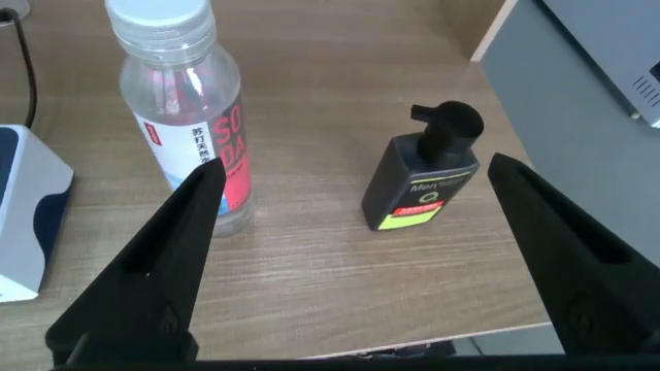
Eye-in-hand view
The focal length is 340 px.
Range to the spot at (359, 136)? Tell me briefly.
14.3 in from the camera.
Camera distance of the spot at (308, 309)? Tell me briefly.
Roughly 10.5 in from the viewpoint.
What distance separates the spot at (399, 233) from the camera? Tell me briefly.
12.3 in from the camera.
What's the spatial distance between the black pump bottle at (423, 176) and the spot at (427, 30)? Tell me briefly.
About 13.5 in apart.
